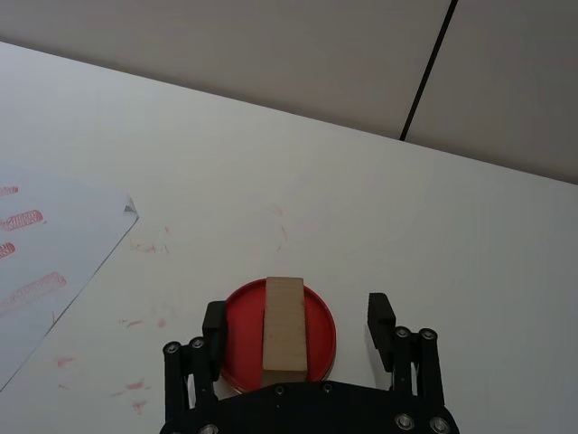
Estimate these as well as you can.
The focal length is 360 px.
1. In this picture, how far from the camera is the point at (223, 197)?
Around 26.8 cm.
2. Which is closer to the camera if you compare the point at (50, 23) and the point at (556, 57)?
The point at (556, 57), by the look of it.
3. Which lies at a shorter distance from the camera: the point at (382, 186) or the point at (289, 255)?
That would be the point at (289, 255).
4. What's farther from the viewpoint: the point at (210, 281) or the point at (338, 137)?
The point at (338, 137) is the farther one.
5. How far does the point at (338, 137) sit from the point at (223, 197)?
That's roughly 11.9 cm.
